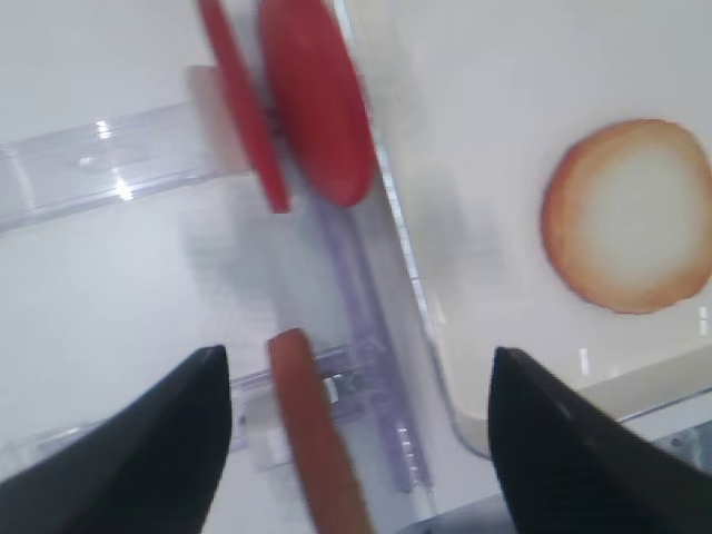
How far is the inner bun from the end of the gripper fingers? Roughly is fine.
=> 0.22 m
